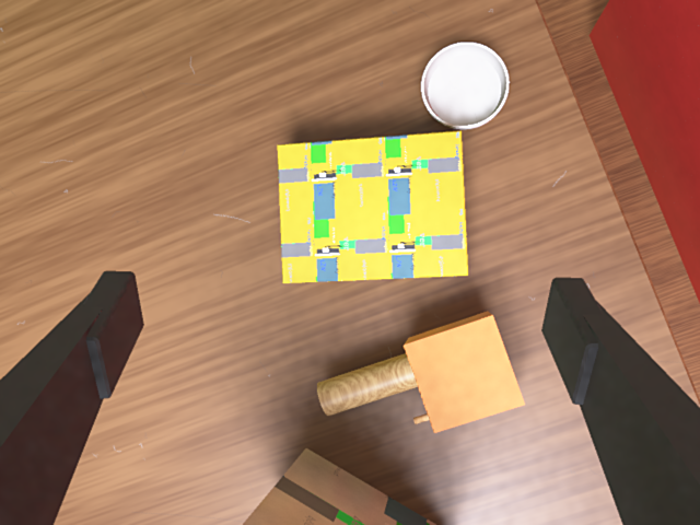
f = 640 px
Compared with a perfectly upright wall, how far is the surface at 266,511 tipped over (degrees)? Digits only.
0
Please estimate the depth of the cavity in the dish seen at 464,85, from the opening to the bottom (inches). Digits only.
0.5
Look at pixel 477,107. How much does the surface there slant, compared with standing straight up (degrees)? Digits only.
90
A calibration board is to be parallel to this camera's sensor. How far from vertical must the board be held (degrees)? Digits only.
81
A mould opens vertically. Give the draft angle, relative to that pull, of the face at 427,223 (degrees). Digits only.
90
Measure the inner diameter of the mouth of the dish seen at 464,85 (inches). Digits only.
2.3
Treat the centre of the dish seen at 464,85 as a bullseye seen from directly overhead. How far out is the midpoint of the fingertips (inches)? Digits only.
5.9
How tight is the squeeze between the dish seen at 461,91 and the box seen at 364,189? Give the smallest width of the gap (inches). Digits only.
0.3
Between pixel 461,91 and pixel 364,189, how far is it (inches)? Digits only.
4.3
